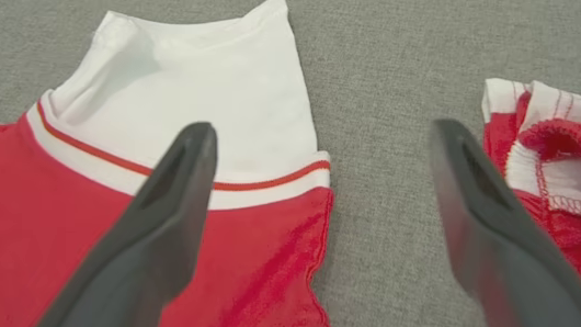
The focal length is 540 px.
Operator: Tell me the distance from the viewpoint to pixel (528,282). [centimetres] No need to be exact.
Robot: 7
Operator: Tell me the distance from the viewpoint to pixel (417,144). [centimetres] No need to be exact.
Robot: 24
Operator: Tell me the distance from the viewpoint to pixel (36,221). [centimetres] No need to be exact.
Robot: 24
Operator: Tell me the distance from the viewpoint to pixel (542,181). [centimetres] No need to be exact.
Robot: 20
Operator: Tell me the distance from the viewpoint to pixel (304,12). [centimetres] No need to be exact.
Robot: 30
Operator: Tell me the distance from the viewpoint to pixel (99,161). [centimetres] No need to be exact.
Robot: 24
